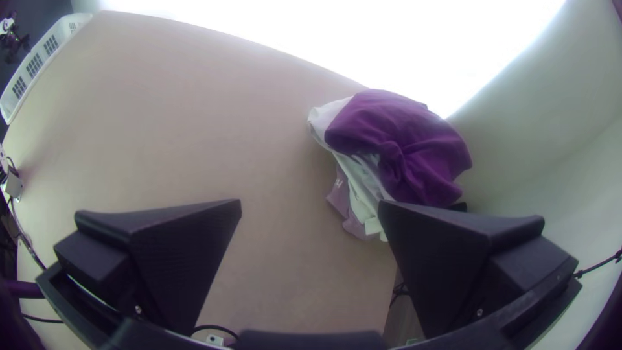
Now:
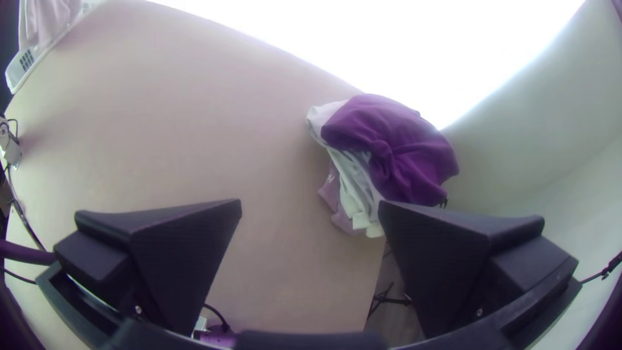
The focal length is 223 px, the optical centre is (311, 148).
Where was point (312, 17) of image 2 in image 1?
[304, 13]
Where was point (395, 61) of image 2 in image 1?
[395, 51]
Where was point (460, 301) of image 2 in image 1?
on the gripper
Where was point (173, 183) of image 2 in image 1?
[174, 204]
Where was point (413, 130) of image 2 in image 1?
[422, 126]
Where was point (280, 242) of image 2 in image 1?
[291, 255]
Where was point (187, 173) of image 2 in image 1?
[188, 192]
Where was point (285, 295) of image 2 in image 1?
[301, 309]
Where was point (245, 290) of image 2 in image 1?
[260, 307]
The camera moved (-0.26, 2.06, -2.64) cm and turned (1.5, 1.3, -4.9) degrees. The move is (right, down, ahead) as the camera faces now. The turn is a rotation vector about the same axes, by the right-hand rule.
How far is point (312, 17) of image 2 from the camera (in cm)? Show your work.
In image 1: (304, 13)
Lens distortion: too large to triangulate
Depth ≈ 69.2 cm
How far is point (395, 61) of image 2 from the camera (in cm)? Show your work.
In image 1: (395, 51)
Lens distortion: too large to triangulate
Depth ≈ 71.7 cm
